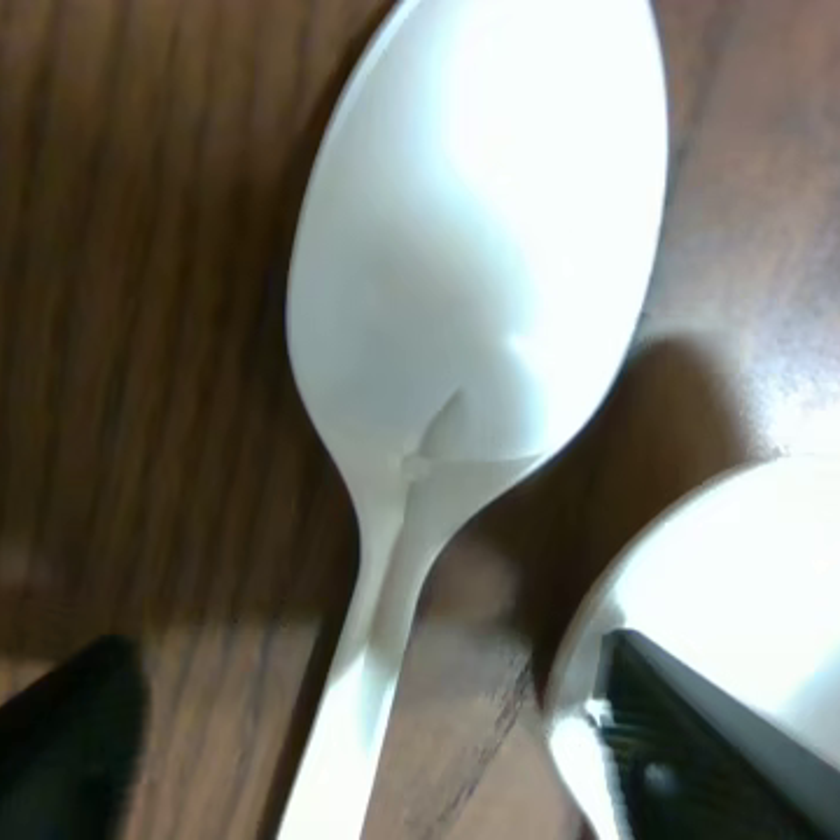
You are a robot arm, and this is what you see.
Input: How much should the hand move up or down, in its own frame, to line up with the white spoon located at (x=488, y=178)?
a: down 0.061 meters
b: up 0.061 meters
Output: b
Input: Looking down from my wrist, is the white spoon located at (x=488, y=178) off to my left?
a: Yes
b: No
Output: b
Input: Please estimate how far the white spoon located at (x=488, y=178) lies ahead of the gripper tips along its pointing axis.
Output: 0.011 meters
